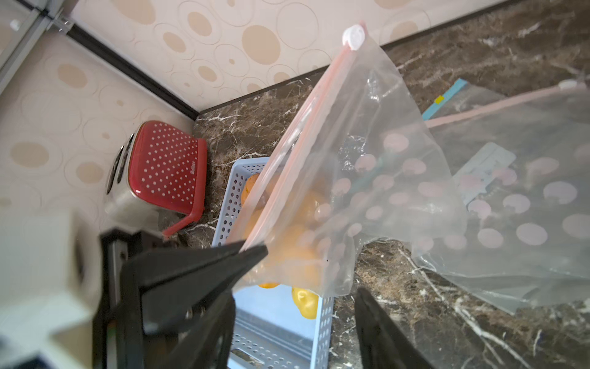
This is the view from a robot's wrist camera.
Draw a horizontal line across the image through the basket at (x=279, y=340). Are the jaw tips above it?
yes
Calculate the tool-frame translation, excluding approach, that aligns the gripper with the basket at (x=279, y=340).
left 1.1 inches, then down 12.6 inches
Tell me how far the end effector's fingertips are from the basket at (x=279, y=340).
14.1 inches
